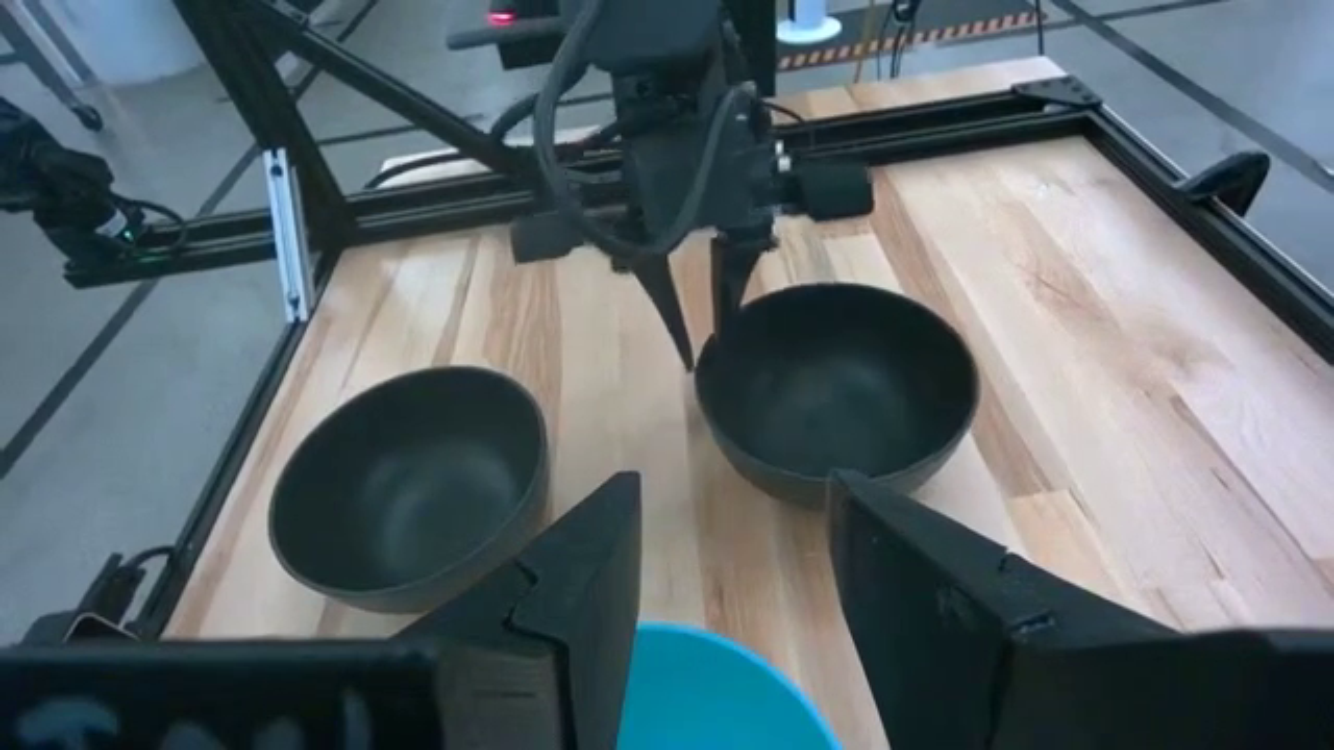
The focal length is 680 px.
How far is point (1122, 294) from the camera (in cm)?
48.2
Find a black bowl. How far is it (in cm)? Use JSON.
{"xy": [409, 492], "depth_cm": 40.9}
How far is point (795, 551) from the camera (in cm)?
37.8
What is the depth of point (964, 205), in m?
0.58
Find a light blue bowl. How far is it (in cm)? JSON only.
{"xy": [711, 698], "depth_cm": 25.1}
